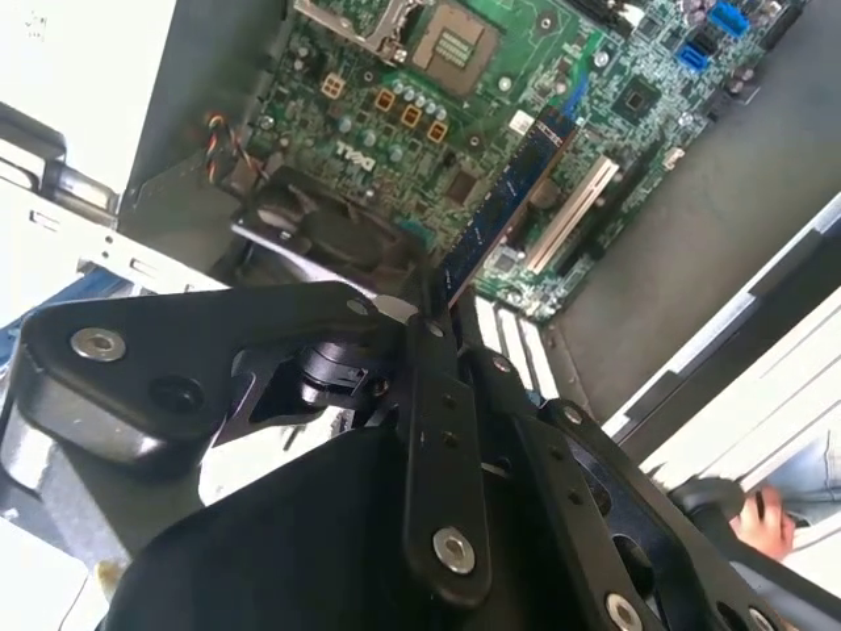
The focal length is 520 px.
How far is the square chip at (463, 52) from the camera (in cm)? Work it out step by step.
Actual size ≈ 4.0 cm
Endpoints: (425, 33), (487, 65)
Apparent size = √((487 − 425)² + (65 − 33)²) = 70 px
Depth = focal length × actual size ÷ apparent size = 520 × 4.0 ÷ 70 = 29.7 cm
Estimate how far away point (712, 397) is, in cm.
23.0
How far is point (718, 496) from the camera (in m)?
0.503
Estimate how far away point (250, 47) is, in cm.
26.8
